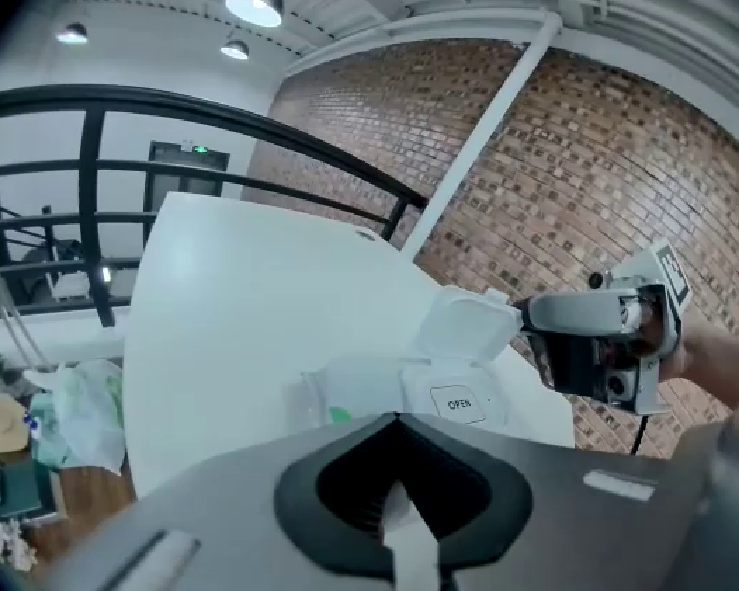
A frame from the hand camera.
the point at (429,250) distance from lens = 132.0cm
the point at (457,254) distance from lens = 118.7cm
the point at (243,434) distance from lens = 11.5cm
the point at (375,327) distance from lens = 27.9cm
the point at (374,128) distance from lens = 164.0cm
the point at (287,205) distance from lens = 275.7cm
